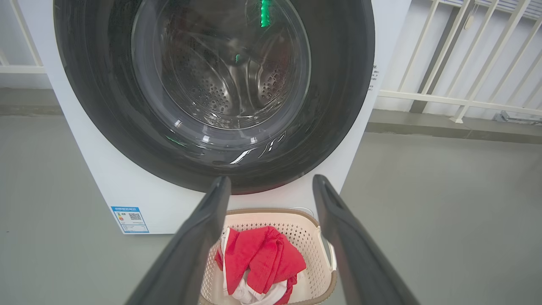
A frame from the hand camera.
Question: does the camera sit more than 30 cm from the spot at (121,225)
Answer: yep

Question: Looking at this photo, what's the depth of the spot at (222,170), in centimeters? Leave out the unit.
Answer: 44.3

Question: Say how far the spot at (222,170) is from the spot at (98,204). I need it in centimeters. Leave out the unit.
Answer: 58.5

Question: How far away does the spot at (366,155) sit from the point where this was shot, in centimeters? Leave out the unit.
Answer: 117.7

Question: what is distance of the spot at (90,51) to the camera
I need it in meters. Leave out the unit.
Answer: 0.305

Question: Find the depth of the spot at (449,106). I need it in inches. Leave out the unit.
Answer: 63.1

